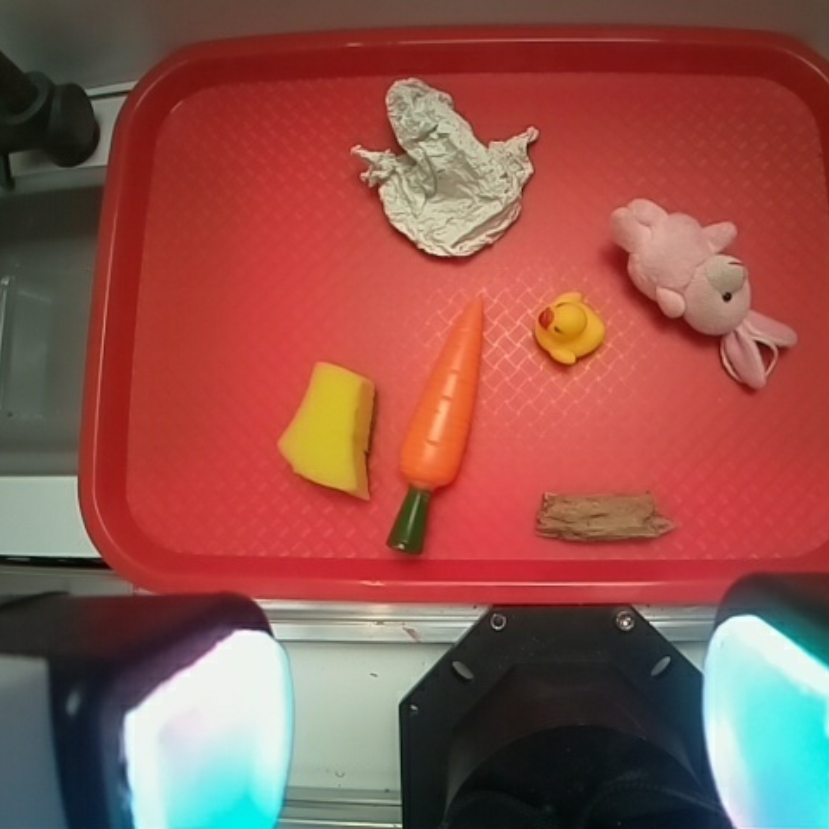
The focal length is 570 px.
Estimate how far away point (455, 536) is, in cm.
30.5
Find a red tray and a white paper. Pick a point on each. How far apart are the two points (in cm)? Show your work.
Red tray: at (113, 346), depth ≈ 31.0 cm
White paper: at (446, 171), depth ≈ 30.5 cm
Offset in the image plane ≈ 21.0 cm
Depth offset = 31.0 − 30.5 = 0.5 cm
Straight-line distance = √(offset in the image plane² + depth offset²) = √(21.0² + 0.5²) = 21.0 cm
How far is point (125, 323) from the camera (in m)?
0.316
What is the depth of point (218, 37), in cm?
32.8
